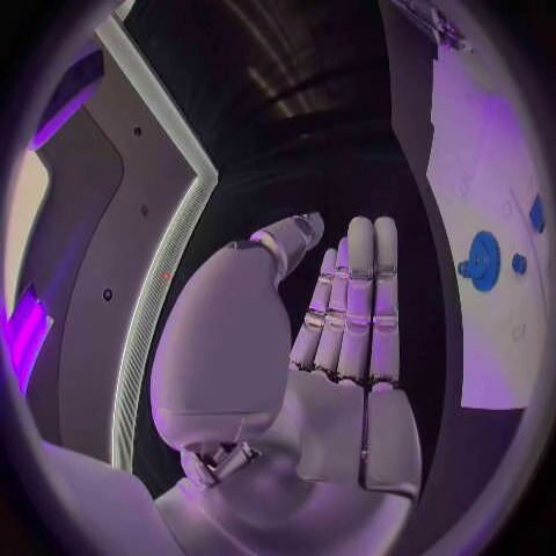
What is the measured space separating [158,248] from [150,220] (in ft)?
0.77

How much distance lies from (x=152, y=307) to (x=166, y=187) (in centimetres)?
99.0

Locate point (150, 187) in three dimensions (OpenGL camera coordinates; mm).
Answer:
(-1281, 720, -1141)

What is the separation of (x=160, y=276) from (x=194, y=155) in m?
1.24

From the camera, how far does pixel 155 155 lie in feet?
3.79

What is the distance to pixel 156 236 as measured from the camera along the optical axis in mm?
1216

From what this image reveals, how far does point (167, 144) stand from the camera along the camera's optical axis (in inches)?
49.31

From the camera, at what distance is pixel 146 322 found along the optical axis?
3.397ft

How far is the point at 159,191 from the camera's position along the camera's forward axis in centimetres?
122.7

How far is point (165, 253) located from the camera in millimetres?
1229

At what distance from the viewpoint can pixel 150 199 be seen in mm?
1149

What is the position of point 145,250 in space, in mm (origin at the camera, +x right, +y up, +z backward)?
(-1226, 199, -1118)

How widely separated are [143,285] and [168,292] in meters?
0.26

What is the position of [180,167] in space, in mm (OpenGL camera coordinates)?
(-1136, 1012, -1416)

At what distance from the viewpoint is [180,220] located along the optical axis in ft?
4.47

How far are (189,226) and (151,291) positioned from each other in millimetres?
630

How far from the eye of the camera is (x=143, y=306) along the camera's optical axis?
1.04 m
